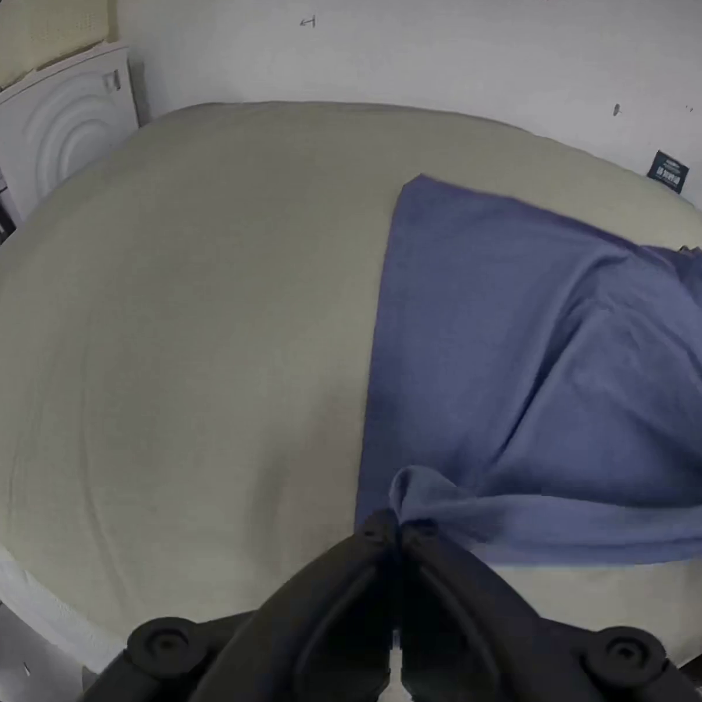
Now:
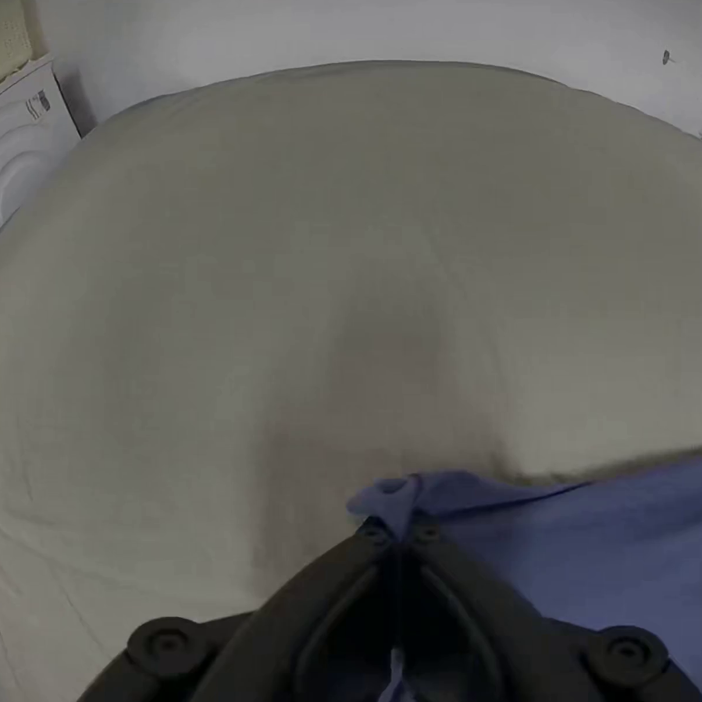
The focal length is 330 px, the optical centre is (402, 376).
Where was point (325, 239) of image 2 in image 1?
[384, 199]
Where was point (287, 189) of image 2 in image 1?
[358, 178]
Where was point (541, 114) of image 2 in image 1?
[503, 155]
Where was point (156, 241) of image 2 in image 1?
[281, 187]
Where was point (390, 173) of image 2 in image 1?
[411, 178]
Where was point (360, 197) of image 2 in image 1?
[398, 186]
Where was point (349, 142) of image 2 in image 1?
[387, 160]
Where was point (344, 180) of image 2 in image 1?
[388, 178]
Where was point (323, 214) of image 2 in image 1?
[380, 190]
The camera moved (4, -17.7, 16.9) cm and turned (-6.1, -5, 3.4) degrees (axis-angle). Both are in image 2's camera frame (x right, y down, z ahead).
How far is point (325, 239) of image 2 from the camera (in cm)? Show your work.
In image 1: (384, 199)
Lens distortion: too large to triangulate
Estimated depth ~ 18.1 cm
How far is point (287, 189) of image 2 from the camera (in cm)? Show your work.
In image 1: (358, 178)
Lens distortion: too large to triangulate
Estimated depth ~ 20.8 cm
